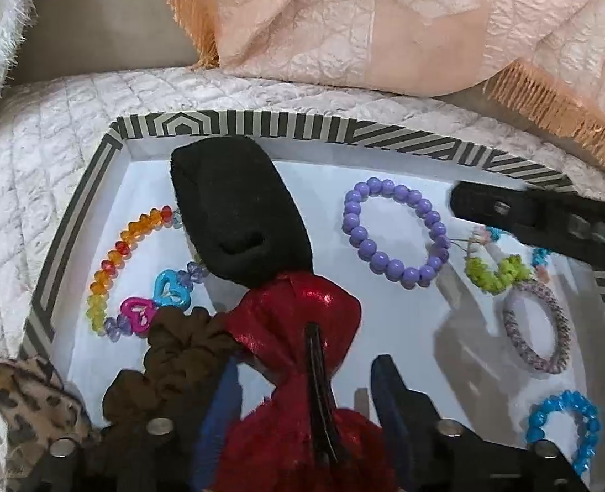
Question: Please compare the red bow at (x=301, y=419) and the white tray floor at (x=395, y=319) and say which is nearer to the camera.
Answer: the red bow

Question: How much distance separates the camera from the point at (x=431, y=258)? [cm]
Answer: 18.1 cm

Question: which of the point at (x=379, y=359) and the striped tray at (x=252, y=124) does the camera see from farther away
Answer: the striped tray at (x=252, y=124)

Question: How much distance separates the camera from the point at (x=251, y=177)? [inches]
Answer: 6.1 in

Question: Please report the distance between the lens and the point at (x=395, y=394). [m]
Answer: 0.090 m

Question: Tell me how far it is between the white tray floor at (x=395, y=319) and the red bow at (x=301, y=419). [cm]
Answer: 7.5 cm

